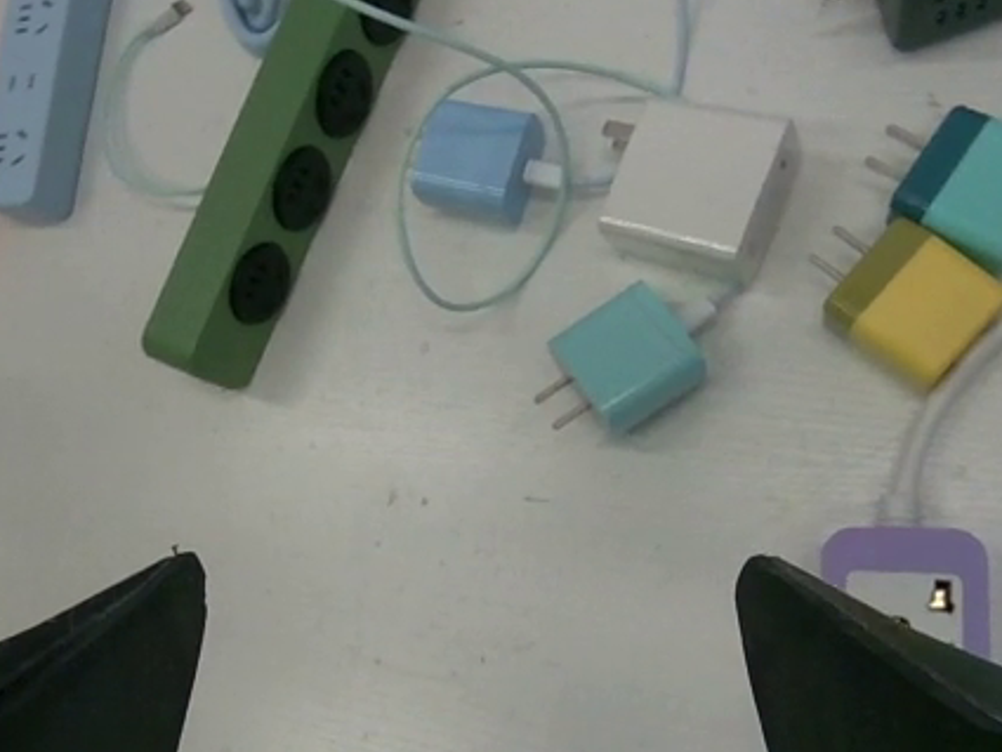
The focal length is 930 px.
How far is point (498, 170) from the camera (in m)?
0.36
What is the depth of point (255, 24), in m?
0.44
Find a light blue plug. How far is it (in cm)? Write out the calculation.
Pixel: (477, 147)
Edges: (461, 212), (493, 106)
Apparent span = sqrt((493 - 461)**2 + (212 - 106)**2) = 111 px
Actual span ~ 4.3 cm
Distance = focal length * actual span / apparent span = 930 * 4.3 / 111 = 36.0 cm
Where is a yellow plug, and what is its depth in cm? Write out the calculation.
Pixel: (913, 305)
Edges: (864, 348), (938, 239)
Apparent span = sqrt((938 - 864)**2 + (348 - 239)**2) = 132 px
Actual span ~ 4.2 cm
Distance = focal length * actual span / apparent span = 930 * 4.2 / 132 = 29.6 cm
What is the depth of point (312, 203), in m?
0.41
